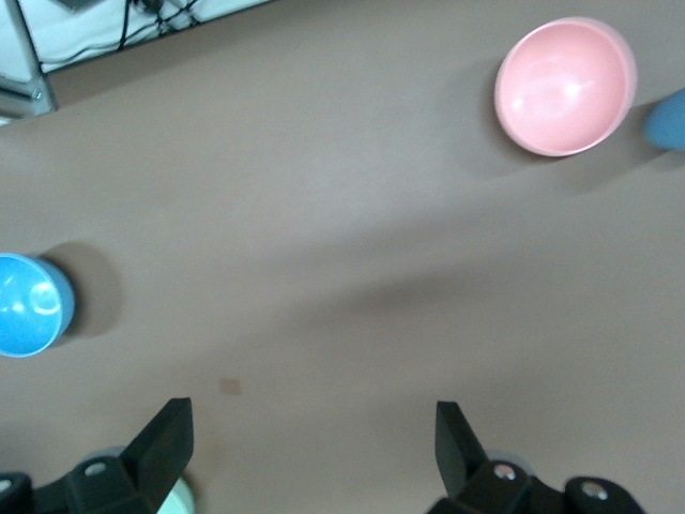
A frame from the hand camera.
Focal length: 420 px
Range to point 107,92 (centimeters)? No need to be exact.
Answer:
The depth is 53 cm.
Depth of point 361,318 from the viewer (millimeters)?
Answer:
Roughly 541 mm.
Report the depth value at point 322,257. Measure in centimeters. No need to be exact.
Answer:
Somewhere near 53 cm.
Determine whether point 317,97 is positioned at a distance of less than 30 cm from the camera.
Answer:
No.
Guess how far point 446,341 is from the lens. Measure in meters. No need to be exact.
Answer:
I'd say 0.54 m.
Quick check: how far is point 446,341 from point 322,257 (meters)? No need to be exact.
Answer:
Somewhere around 0.19 m.
